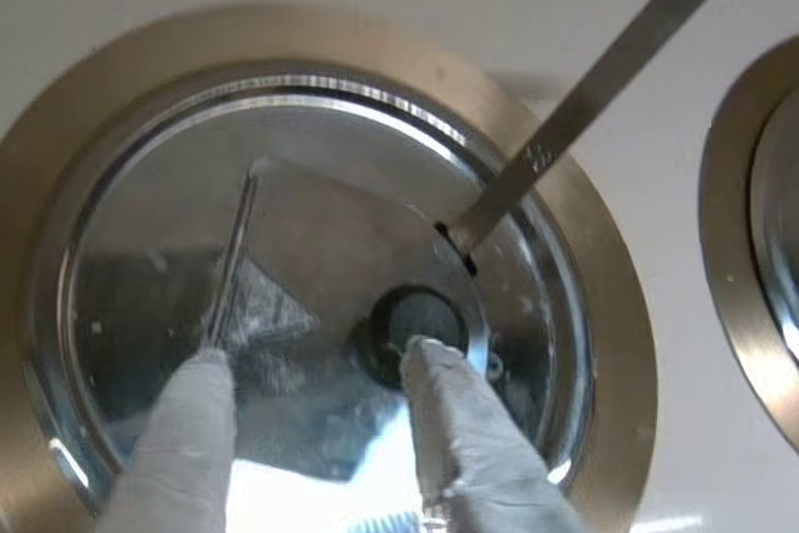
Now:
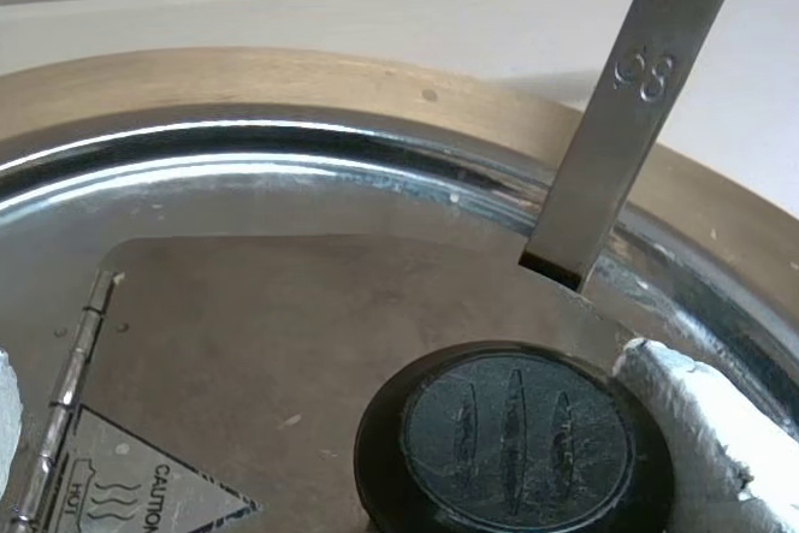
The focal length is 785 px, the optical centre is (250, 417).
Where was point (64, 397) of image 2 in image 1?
[236, 243]
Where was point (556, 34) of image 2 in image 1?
[532, 19]
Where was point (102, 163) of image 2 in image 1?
[251, 96]
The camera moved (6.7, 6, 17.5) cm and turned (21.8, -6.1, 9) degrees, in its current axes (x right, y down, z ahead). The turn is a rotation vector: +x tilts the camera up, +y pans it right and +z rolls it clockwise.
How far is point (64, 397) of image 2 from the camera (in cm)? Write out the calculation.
Match in image 1: (236, 243)
Lens distortion: small
Without the rotation = (236, 243) rotated by (-21.8, 6.1, -9) degrees = (317, 542)
Shift in x = 317 - 64 = 253 px
Pixels from centre = 317 - 250 = 67 px
Depth = (focal length · move right - pixels from centre · move ahead) / shift = (785 · 6.7 - 67 · 17.5) / 253 = (5259.5 - 1172.5) / 253 = 4087 / 253 = 16.2 cm
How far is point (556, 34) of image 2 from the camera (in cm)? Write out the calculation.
Match in image 1: (532, 19)
Lens distortion: small
Without the rotation = (532, 19) rotated by (-21.8, 6.1, -9) degrees = (552, 297)
Shift in y = 297 - 34 = 263 px
Pixels from centre = 297 - 417 = -120 px
Depth = (focal length · move down - pixels from centre · move ahead) / shift = (785 · 6 - (-120) · 17.5) / 263 = (4710 - (-2100)) / 263 = 6810 / 263 = 25.9 cm
